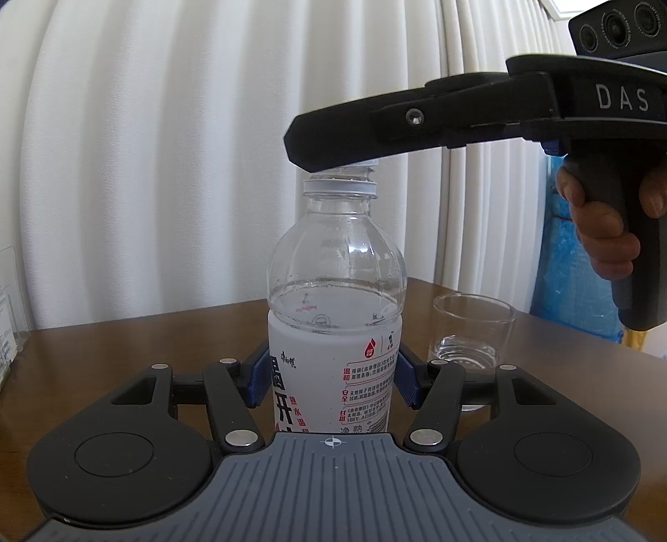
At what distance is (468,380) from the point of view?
89mm

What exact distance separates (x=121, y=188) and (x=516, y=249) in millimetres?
1170

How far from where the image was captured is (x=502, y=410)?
0.068 meters

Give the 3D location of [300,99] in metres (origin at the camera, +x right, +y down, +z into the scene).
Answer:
(-0.054, -0.317, 0.482)

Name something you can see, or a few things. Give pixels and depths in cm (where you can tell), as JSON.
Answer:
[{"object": "water bottle", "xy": [334, 334]}, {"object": "empty drinking glass", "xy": [473, 329]}, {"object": "brown wooden table", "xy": [125, 359], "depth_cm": 28.5}]

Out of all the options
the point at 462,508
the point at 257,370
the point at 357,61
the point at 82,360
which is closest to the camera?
the point at 462,508

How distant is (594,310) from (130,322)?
1432 millimetres

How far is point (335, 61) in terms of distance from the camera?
1.603 feet

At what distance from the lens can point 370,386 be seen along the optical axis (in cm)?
11.9

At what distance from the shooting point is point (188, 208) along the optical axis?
412 mm

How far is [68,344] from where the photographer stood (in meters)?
0.286

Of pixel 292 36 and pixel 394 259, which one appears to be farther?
pixel 292 36

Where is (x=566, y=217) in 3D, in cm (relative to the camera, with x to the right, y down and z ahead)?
(98.8, -26.5, 102.2)

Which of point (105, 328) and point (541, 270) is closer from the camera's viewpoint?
point (105, 328)

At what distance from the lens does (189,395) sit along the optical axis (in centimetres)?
8.8

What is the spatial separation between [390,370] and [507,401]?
0.058 metres

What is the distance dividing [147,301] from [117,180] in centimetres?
18.4

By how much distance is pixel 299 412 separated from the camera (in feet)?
0.402
